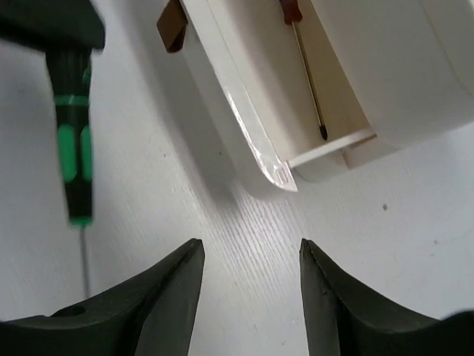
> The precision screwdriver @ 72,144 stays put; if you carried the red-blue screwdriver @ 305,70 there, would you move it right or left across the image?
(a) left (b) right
(a)
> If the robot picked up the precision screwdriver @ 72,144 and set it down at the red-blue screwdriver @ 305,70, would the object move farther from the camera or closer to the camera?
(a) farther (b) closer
(a)
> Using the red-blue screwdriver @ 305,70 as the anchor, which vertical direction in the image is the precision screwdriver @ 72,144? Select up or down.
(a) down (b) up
(a)
